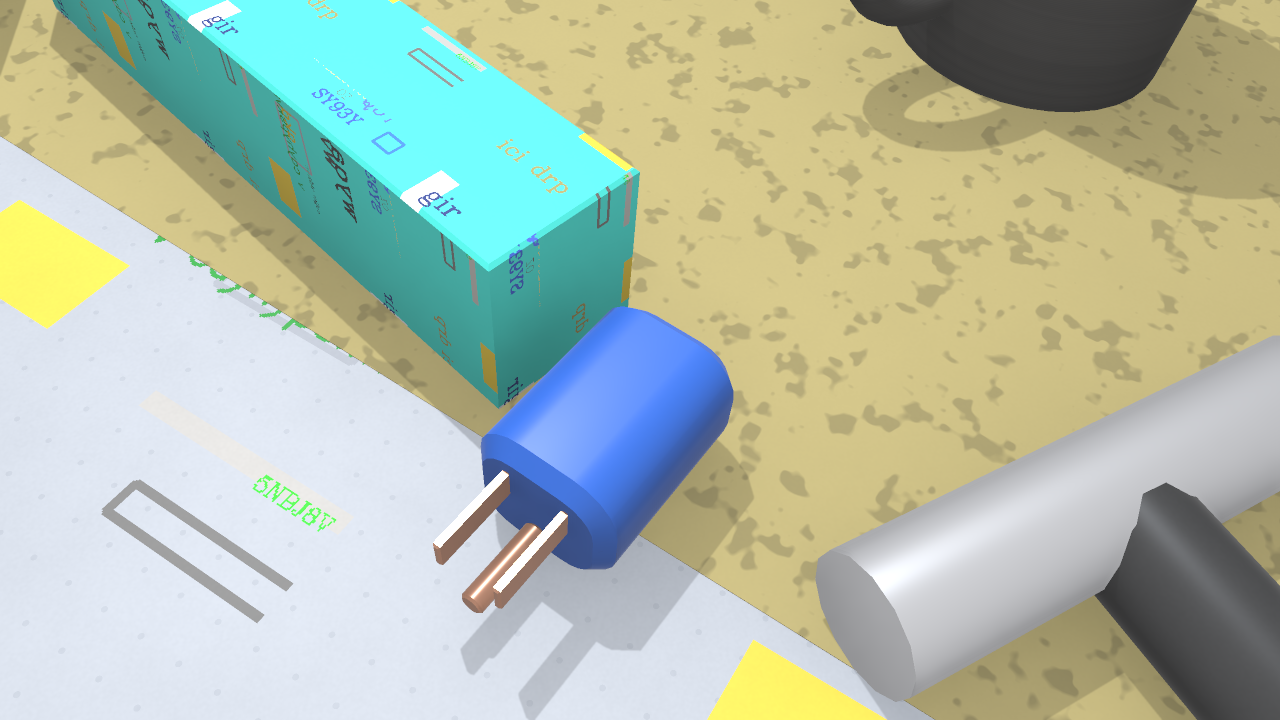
What distance is the charger at x=594, y=450 from the camera at? Report lengths in cm. Reply in plain English.
Roughly 17.2 cm.

What distance is point x=310, y=699 from the camera at? Report lengths in cm. Reply in plain English.
Point x=310, y=699 sits about 17.1 cm away.

Compute the depth of point x=508, y=126 in camera coordinates. Report lengths in cm. Reply in plain English.
19.6 cm.

What distance separates point x=515, y=396 from the camera? Report lengths in cm. Reply in plain English.
20.9 cm or so.

What is the depth value of point x=919, y=357? Report lengths in cm. Reply in plain English.
That's 22.4 cm.

Point x=165, y=267 closer than 60 cm to the lens?
yes

What is the depth value of point x=1129, y=573? Report lengths in cm. Reply in plain English.
Around 17.4 cm.

What depth would a depth sensor at the camera report for point x=962, y=632? Report lengths in cm. Reply in plain English.
That's 16.3 cm.

